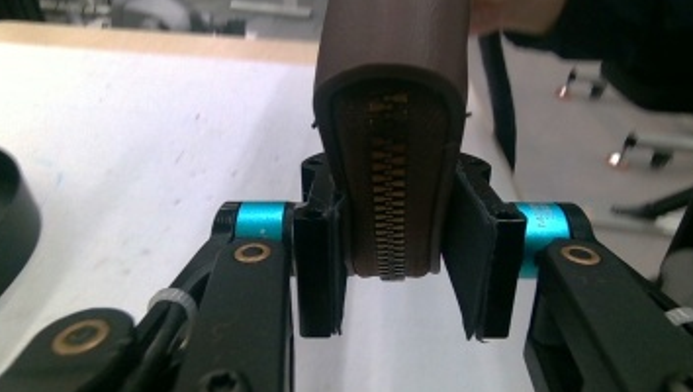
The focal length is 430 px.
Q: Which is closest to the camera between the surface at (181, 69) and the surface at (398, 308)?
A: Going with the surface at (398, 308).
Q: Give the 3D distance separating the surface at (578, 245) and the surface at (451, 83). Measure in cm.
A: That's roughly 4 cm.
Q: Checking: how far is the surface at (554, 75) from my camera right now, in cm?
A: Approximately 214 cm.
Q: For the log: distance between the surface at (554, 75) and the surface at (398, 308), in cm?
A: About 229 cm, straight-line.
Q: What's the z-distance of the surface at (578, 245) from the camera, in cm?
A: Roughly 8 cm from the viewpoint.
